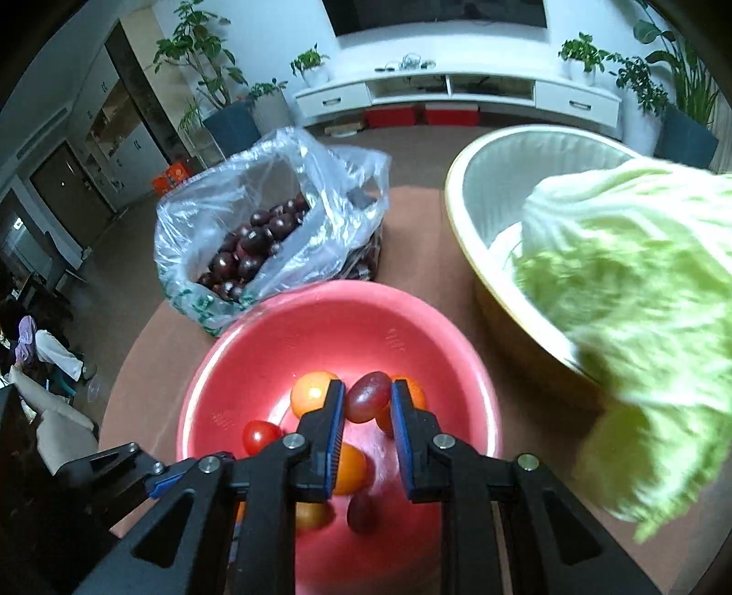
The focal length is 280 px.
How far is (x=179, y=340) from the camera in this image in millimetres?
281

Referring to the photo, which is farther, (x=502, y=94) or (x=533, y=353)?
(x=502, y=94)

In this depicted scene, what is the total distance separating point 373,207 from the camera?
179 millimetres

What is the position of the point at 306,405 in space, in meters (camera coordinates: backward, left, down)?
(-0.169, 0.038, 0.055)

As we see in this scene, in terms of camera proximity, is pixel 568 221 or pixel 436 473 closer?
pixel 436 473

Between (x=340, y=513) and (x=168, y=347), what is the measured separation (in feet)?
0.904

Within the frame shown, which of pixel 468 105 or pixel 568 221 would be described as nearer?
pixel 568 221

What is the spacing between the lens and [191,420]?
155 millimetres

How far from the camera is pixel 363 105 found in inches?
54.70

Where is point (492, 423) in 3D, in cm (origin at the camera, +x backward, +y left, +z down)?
(-11.3, -5.7, 4.8)

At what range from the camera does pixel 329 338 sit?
19.9 centimetres

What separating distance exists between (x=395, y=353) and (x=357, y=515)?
10.7cm

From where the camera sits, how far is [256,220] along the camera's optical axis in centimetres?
27.2

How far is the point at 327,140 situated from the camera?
5.544 feet

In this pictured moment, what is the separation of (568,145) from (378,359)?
262mm

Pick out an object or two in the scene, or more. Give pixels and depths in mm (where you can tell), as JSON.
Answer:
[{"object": "cabbage", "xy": [641, 293]}, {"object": "dark red grape tomato", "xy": [367, 396], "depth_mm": 114}, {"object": "yellow basin", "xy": [485, 220], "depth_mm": 202}, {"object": "red bowl", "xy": [275, 339], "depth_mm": 195}]

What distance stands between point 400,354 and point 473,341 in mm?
61

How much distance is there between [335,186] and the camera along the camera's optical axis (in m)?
0.179
